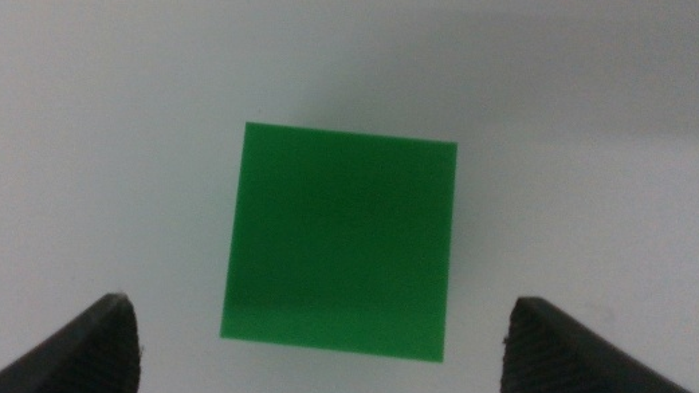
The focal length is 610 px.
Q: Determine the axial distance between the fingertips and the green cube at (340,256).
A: 2.0 centimetres
